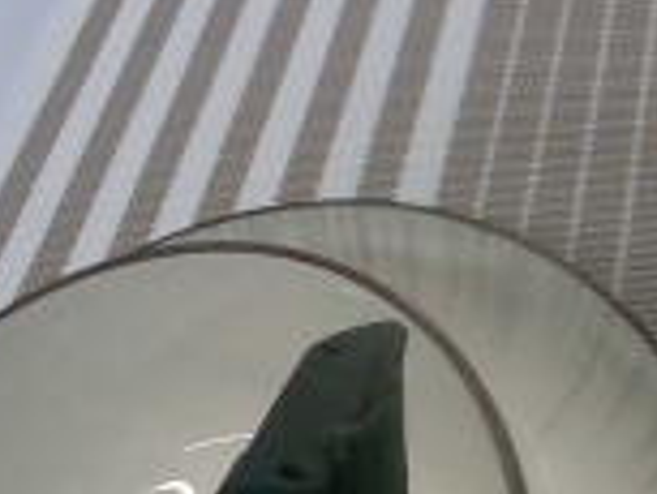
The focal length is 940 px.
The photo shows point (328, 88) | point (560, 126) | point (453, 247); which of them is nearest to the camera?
point (453, 247)

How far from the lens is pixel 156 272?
16.4 cm

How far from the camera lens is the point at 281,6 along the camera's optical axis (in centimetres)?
30.8

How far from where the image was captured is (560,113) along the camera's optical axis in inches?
9.76

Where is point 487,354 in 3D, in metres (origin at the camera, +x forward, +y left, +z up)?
(0.203, -0.035, -0.024)

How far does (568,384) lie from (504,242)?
0.106ft

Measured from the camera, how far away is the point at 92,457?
7.09 inches

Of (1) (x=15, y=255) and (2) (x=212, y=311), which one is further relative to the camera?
(1) (x=15, y=255)

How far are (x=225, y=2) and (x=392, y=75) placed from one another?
71 mm

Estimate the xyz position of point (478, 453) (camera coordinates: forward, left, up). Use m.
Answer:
(0.134, -0.022, -0.030)

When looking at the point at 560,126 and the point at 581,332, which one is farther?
the point at 560,126

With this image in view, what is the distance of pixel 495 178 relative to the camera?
243mm

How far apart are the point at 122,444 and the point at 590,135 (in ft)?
0.46

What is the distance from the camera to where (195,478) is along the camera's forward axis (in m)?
0.18

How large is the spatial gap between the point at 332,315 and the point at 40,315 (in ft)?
0.16

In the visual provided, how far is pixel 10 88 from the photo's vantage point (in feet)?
1.07

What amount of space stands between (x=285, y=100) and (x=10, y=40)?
0.363 ft

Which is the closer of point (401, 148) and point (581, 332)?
point (581, 332)

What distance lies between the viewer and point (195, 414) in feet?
0.59

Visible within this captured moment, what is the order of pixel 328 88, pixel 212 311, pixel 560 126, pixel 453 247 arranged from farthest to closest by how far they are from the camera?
pixel 328 88 > pixel 560 126 > pixel 453 247 > pixel 212 311

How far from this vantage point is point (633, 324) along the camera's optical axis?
17.2 centimetres

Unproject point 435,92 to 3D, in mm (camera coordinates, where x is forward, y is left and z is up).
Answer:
(266, -31, 43)

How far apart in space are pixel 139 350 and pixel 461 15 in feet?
0.51
